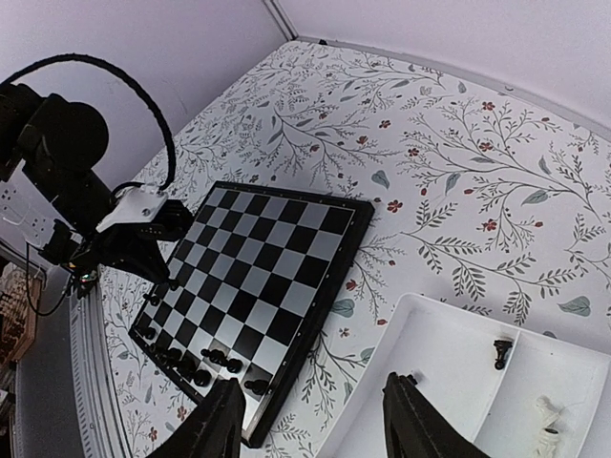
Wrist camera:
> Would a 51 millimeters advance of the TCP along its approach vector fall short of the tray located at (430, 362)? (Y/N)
Y.
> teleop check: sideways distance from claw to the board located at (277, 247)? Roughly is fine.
Looks like 34 millimeters left.
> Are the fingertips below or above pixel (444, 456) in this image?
In the image, the fingertips are above pixel (444, 456).
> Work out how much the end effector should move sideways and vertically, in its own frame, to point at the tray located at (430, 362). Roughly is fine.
Move the gripper 103 millimeters right and 121 millimeters down.
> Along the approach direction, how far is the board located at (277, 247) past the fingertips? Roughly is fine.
266 millimeters forward.
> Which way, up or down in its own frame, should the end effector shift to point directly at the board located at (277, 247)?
Move down.
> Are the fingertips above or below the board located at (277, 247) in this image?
In the image, the fingertips are below the board located at (277, 247).
